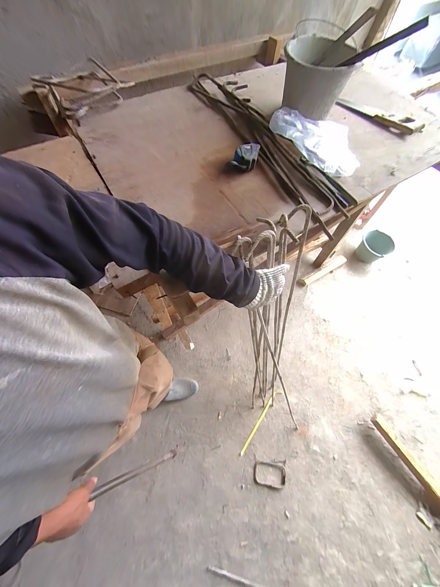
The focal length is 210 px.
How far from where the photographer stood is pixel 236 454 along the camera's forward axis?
110.5cm

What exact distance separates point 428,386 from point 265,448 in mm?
1069

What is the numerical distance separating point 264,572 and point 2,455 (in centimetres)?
138.6

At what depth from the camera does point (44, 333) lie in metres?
0.181

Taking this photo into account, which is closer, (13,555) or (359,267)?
(13,555)

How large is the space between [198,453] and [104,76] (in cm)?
168.3

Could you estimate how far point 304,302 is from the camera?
4.796 ft

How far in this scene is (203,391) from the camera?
1.225 m

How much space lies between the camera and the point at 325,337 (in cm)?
137.8

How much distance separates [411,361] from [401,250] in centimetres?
85.7

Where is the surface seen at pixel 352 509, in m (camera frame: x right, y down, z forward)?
(0.654, 1.065, 1.022)

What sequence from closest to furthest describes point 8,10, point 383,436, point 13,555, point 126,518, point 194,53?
1. point 13,555
2. point 8,10
3. point 194,53
4. point 126,518
5. point 383,436

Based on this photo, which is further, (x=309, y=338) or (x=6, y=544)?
(x=309, y=338)

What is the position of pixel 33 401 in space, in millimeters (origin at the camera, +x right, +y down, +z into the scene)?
(-160, 92, 178)

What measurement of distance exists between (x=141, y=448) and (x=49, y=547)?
0.544m

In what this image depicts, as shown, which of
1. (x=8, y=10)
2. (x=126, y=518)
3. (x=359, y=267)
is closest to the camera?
(x=8, y=10)

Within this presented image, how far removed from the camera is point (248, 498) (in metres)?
1.030

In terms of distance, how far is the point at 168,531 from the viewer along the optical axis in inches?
38.10

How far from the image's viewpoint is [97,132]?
651 mm

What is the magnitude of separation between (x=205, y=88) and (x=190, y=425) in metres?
1.536

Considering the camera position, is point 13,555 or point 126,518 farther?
point 126,518

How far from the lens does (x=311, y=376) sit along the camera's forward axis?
4.177ft

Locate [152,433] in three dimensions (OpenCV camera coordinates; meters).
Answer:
(-0.365, 0.762, 1.123)
